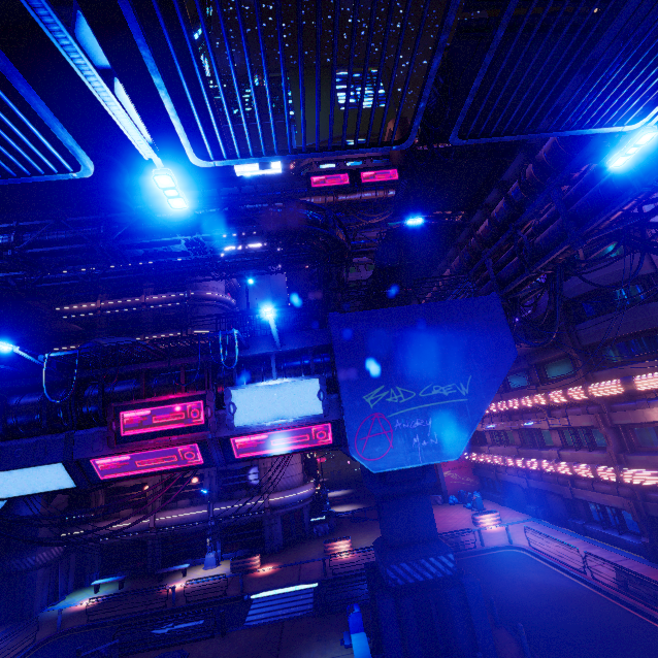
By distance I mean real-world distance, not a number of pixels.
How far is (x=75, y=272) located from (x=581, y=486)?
41058 millimetres

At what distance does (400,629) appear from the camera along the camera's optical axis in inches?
485

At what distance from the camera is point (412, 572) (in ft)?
43.6

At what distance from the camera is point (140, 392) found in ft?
41.0

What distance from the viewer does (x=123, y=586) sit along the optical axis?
84.8 ft

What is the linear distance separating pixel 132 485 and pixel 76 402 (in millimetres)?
22851

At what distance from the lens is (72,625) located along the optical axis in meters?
20.7

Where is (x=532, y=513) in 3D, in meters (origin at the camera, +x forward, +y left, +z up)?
(27.23, -16.79, -15.18)

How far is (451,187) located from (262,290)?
36104mm

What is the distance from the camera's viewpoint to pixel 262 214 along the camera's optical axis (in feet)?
67.6

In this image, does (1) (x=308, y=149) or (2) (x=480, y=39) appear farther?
(2) (x=480, y=39)

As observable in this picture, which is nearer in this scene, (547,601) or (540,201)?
(540,201)

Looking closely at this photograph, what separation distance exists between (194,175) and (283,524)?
70.6 m

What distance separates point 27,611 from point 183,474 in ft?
75.5

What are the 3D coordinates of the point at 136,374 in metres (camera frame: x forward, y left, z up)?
(13.66, 7.96, -1.90)

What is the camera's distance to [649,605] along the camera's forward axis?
1397 cm

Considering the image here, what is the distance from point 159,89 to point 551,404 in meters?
28.2

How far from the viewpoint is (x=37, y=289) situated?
27.2m

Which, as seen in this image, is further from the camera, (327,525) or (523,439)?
(327,525)

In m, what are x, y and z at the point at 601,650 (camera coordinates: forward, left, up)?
(12.33, -10.19, -12.00)

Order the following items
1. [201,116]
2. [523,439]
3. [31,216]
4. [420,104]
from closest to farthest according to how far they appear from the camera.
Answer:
1. [420,104]
2. [523,439]
3. [31,216]
4. [201,116]

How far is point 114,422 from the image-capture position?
11.8 m

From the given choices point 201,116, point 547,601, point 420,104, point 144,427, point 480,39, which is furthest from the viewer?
point 201,116
